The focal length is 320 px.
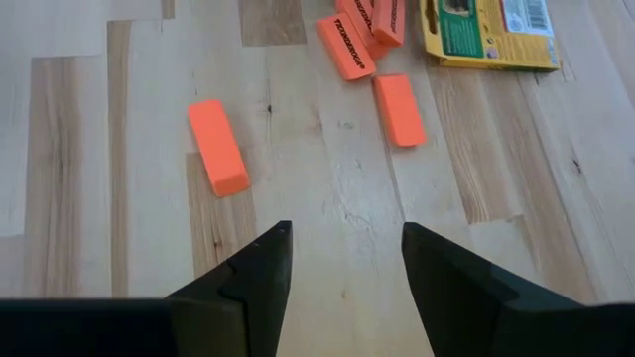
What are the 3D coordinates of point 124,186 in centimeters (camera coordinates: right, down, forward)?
(-11.4, 0.4, 18.9)

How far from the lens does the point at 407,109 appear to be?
21.9 centimetres

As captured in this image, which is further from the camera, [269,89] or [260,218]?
[269,89]

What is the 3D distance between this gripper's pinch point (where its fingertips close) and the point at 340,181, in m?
0.103

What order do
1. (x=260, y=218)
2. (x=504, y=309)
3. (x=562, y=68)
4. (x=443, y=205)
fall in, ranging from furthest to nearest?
1. (x=562, y=68)
2. (x=443, y=205)
3. (x=260, y=218)
4. (x=504, y=309)

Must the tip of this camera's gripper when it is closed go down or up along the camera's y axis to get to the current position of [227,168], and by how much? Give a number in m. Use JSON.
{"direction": "up", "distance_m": 0.026}

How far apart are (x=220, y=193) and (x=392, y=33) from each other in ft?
0.519

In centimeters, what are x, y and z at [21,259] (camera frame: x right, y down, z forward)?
(-15.9, 4.2, 17.2)

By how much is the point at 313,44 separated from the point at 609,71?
9.91 inches

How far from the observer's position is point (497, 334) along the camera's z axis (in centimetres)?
5.8

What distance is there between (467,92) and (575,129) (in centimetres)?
9.2

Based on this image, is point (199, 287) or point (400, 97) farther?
point (400, 97)

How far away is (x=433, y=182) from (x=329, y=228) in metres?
0.079

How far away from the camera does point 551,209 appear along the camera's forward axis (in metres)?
0.228

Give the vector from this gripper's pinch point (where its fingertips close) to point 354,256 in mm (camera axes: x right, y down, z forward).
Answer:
(12, 28, 90)

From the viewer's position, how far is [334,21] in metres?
0.229

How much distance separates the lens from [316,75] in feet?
0.746

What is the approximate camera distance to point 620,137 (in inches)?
10.02

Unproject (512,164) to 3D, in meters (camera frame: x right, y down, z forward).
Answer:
(0.141, -0.012, 0.233)

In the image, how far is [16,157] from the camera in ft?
0.605

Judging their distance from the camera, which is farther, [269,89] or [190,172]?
[269,89]

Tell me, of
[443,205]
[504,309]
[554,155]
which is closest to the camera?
[504,309]

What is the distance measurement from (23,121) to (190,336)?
0.225 metres

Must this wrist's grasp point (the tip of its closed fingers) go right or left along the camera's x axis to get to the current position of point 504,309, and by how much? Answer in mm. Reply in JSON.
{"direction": "right", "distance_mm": 22}

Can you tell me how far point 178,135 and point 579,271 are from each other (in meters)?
0.282

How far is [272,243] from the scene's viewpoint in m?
0.087

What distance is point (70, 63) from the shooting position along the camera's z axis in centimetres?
20.3
